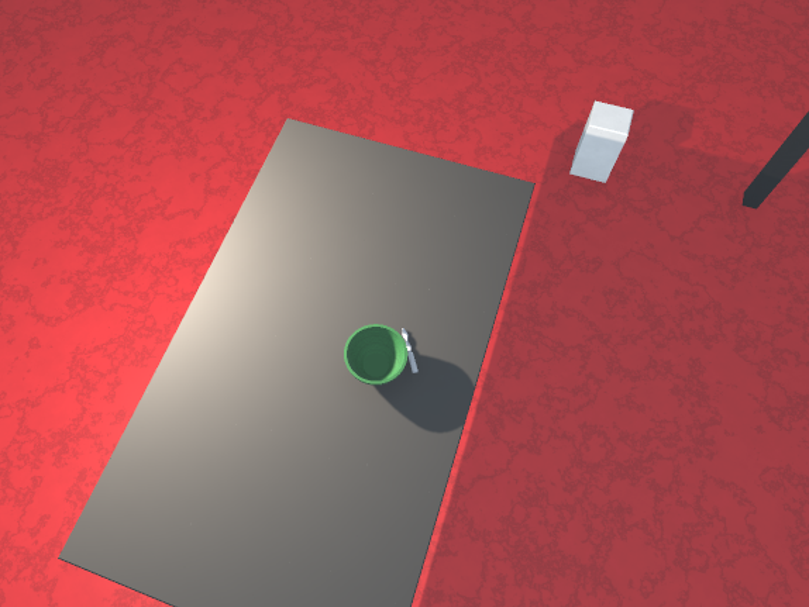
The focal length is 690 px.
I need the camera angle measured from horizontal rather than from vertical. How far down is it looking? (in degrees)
64 degrees
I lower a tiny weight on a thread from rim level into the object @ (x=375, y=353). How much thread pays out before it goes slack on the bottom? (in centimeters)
5.0 centimeters
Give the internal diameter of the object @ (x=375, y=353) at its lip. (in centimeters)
9.1 centimeters
